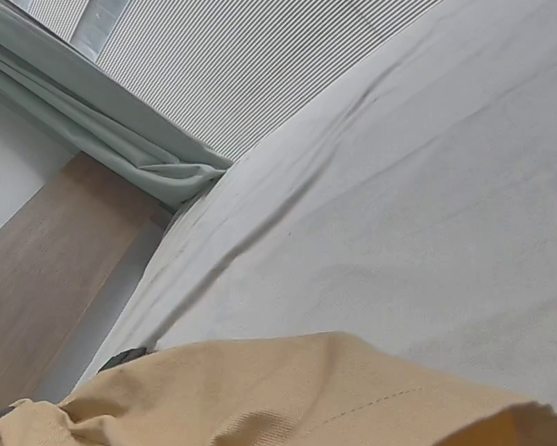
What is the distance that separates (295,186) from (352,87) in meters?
0.372

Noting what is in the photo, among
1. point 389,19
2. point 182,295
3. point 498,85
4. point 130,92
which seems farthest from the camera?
point 130,92

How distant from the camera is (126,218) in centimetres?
131.0

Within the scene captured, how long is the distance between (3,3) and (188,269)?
4.254ft

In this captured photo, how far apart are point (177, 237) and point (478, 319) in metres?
1.020

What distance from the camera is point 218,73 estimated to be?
1.210m

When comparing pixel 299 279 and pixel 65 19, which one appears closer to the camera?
pixel 299 279

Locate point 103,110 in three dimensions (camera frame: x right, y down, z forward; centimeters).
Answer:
(-60.3, -42.6, 119.2)

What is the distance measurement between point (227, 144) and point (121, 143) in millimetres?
388

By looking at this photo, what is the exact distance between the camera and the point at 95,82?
1140 millimetres

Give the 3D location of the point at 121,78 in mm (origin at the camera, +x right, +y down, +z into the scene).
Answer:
(-551, -555, 1236)

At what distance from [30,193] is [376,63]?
1.173 metres

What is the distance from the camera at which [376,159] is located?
0.507m

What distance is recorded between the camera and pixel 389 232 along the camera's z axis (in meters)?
0.370

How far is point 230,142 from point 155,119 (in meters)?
0.283

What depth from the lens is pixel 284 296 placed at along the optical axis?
1.395 feet

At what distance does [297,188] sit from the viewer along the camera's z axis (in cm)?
63.3

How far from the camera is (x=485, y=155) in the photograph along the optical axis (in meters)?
0.342

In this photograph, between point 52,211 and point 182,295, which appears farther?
point 52,211

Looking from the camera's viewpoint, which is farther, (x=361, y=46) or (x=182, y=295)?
(x=361, y=46)

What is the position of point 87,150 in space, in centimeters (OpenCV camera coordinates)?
(-69.7, -29.5, 123.3)

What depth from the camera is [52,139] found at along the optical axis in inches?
50.88

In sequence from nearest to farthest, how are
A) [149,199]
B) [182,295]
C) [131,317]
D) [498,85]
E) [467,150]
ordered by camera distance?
[467,150]
[498,85]
[182,295]
[131,317]
[149,199]
